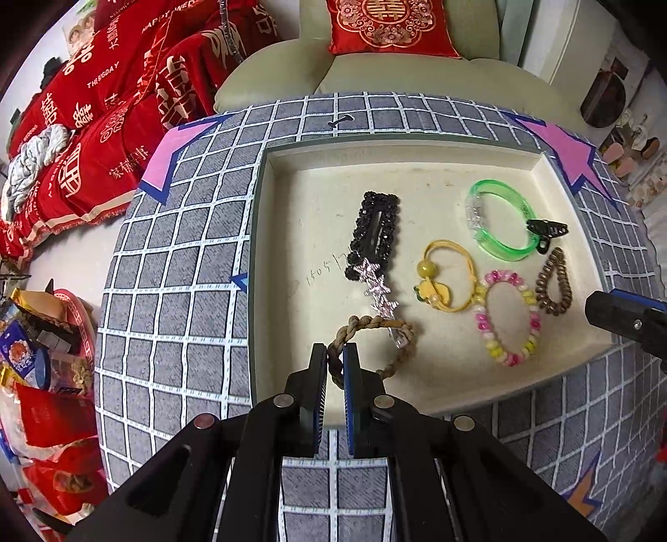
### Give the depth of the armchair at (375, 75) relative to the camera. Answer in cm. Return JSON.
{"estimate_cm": 46}

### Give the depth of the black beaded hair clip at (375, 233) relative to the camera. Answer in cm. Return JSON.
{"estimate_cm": 19}

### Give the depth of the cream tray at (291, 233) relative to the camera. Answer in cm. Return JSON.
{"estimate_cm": 20}

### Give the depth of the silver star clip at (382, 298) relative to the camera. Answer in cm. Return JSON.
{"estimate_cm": 17}

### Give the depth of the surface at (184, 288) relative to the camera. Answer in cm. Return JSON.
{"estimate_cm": 20}

